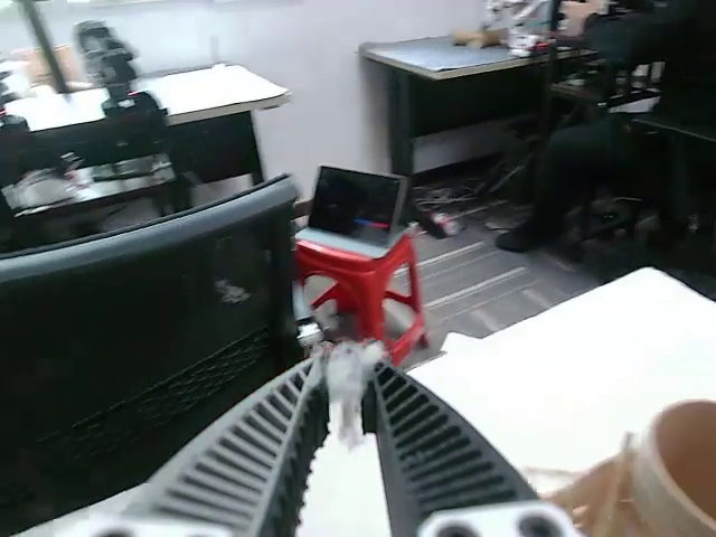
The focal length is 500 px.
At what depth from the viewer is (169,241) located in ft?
1.308

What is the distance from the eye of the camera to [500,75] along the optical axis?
2166 mm

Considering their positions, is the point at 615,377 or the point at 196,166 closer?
the point at 615,377

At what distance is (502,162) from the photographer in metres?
2.285

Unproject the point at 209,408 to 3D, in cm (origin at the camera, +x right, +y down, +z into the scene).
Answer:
(-19.6, 18.4, 66.8)

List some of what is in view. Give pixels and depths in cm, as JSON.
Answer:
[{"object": "red stool", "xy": [358, 269], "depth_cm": 122.5}, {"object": "black chair", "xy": [134, 324], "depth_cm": 49.9}]

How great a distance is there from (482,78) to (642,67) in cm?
61.9

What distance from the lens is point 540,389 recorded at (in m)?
0.486

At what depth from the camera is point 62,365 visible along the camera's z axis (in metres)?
0.494

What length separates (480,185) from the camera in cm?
240.5

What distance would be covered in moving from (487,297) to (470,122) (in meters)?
0.890

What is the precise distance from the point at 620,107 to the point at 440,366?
5.046ft

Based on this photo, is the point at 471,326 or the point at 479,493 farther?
the point at 471,326

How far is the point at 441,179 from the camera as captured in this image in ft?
8.153

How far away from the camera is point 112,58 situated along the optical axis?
952 mm

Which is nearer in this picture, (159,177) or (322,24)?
(159,177)

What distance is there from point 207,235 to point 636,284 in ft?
1.655

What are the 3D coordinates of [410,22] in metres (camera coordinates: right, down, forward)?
(0.213, -1.024, 2.105)
